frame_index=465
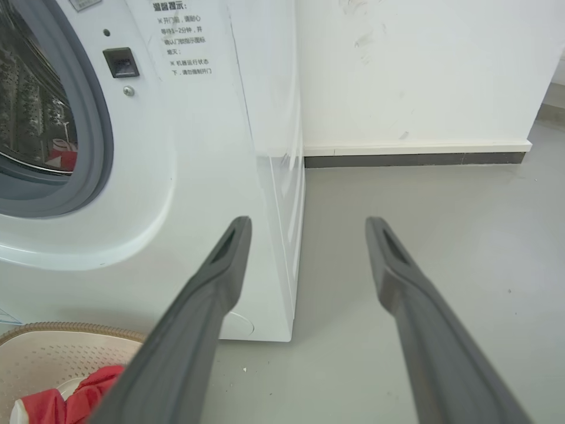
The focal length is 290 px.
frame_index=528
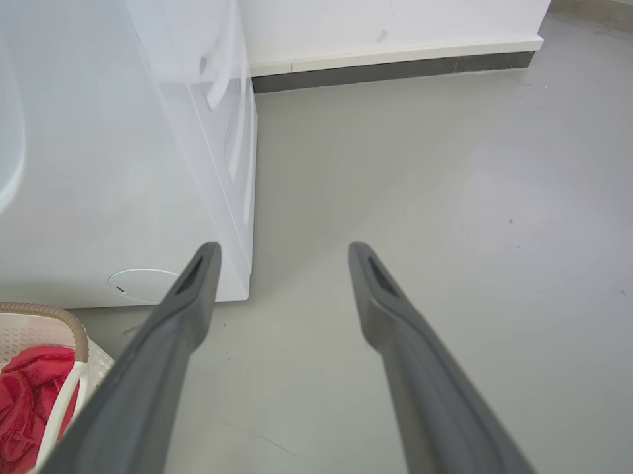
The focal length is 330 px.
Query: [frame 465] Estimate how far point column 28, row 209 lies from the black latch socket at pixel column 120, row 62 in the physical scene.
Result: Somewhere around 25.9 centimeters.
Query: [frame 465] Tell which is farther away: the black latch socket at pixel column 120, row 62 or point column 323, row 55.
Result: Point column 323, row 55 is further away.
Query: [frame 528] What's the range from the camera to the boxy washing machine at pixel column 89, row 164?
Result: Maybe 23.1 centimeters.
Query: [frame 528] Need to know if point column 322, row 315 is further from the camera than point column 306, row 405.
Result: yep
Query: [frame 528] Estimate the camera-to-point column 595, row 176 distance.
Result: Close to 63.4 centimeters.
